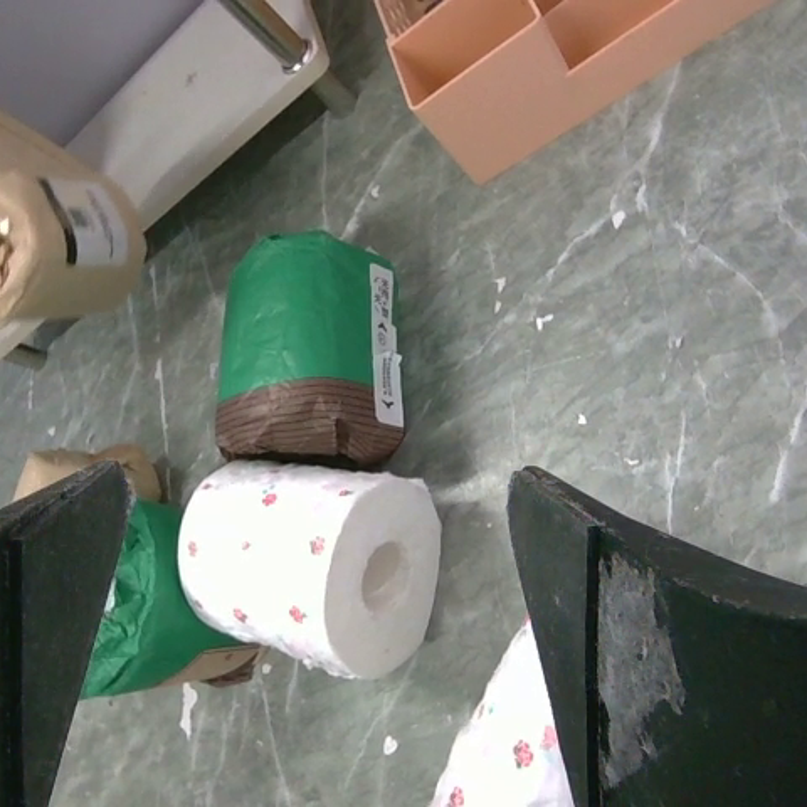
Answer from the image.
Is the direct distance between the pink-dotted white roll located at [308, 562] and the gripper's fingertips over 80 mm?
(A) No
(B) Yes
B
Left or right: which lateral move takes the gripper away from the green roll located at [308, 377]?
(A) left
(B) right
B
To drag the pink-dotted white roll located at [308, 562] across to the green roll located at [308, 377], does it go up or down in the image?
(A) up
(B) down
A
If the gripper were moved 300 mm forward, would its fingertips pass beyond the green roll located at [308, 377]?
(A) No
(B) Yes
B
